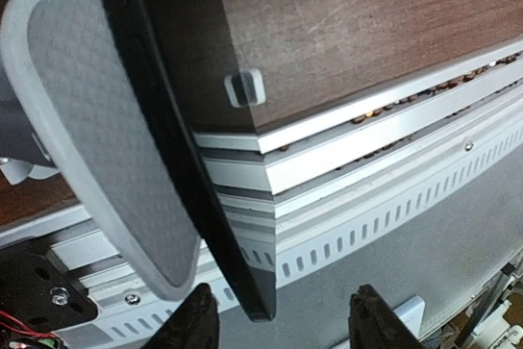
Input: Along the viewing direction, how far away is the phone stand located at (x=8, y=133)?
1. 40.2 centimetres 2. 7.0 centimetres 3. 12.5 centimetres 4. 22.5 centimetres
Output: 2
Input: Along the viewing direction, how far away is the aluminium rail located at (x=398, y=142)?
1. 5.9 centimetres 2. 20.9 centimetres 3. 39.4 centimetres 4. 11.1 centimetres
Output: 2
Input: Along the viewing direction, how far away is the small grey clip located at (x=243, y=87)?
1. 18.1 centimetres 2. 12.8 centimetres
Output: 2
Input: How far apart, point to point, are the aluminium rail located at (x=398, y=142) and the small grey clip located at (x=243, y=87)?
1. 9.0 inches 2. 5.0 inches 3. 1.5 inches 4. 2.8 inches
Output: 2
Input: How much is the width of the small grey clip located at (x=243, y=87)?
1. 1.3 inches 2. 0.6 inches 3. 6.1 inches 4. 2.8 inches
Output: 2
